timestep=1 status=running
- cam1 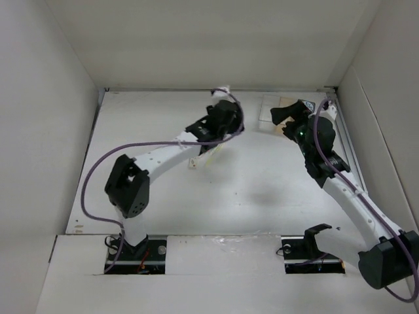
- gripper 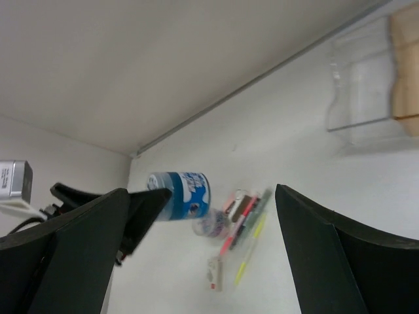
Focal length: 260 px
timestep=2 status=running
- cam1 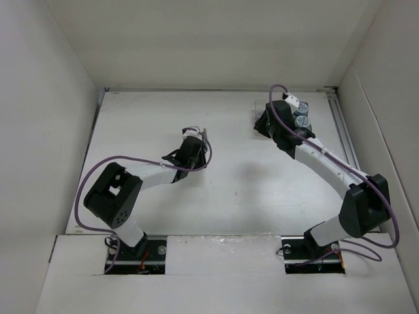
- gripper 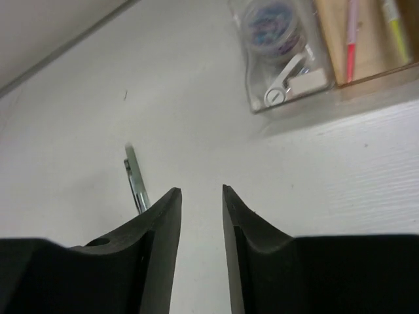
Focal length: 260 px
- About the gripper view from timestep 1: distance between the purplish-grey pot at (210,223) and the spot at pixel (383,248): 17 inches.
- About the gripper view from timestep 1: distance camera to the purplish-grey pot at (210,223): 19 inches.
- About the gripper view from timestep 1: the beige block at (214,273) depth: 19 inches.
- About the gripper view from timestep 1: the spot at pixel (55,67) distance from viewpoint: 23 inches.
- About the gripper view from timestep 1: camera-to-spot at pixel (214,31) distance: 20 inches.
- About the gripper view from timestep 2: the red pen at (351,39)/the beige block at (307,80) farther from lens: The red pen.
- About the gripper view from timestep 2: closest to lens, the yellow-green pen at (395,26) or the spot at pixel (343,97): The yellow-green pen at (395,26).
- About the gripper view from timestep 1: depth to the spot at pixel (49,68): 23 inches.
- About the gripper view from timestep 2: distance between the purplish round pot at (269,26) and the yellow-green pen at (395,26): 4 inches.
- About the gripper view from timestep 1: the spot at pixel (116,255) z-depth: 5 inches.
